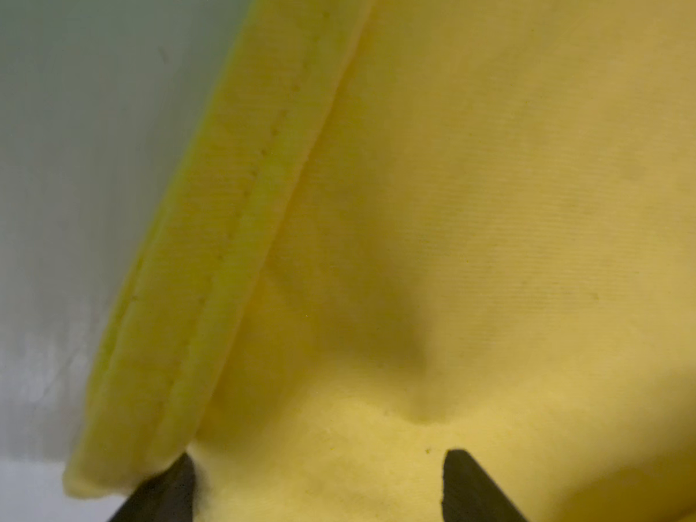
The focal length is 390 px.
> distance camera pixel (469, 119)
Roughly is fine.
0.08 meters
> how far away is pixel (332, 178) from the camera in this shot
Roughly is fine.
0.08 meters
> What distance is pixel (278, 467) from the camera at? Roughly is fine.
0.10 meters
